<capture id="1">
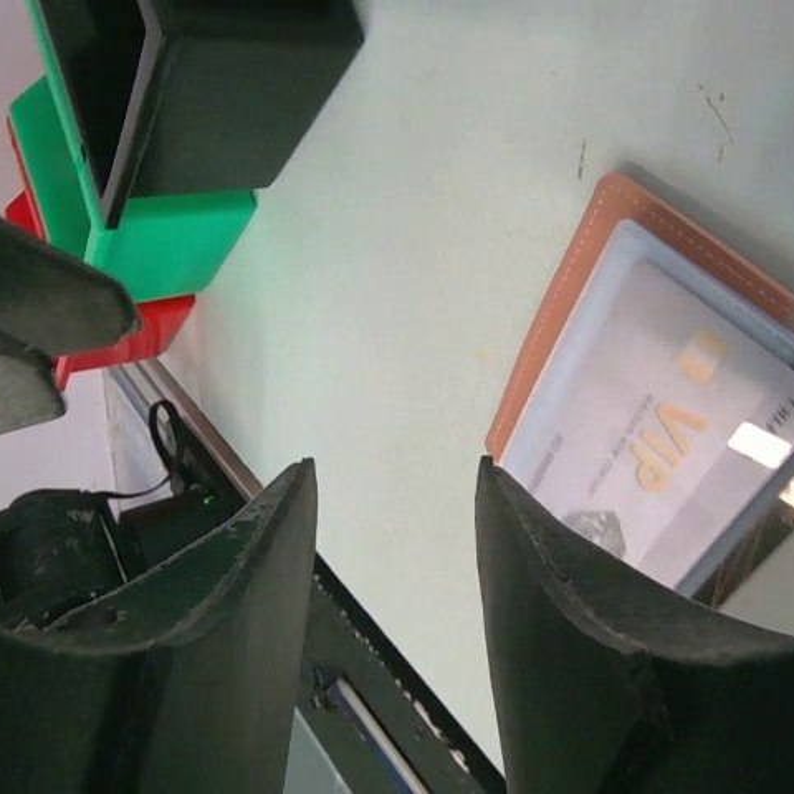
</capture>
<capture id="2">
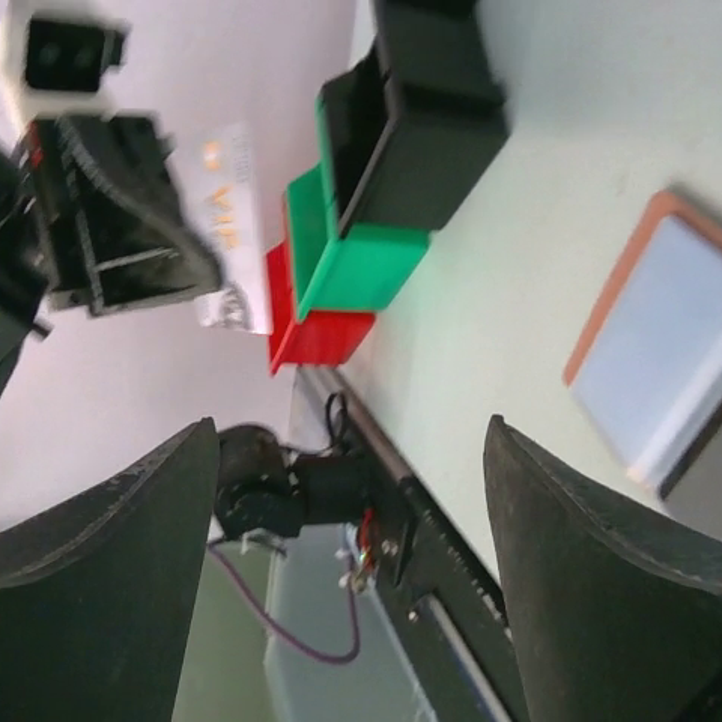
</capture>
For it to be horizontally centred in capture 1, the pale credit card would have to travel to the left.
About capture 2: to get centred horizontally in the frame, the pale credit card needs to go right.
